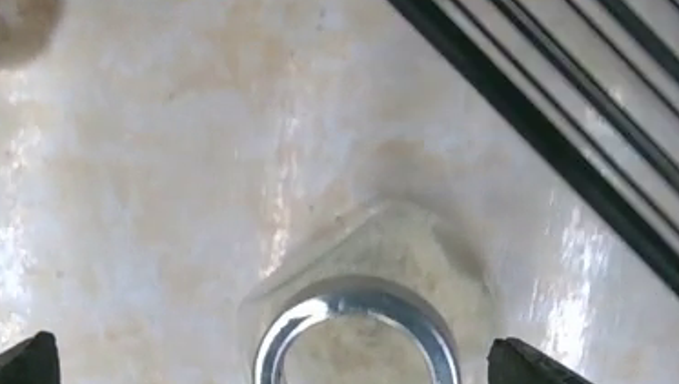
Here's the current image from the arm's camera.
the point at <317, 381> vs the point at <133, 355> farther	the point at <133, 355>
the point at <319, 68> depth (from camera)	34.7 cm
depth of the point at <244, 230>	36.1 cm
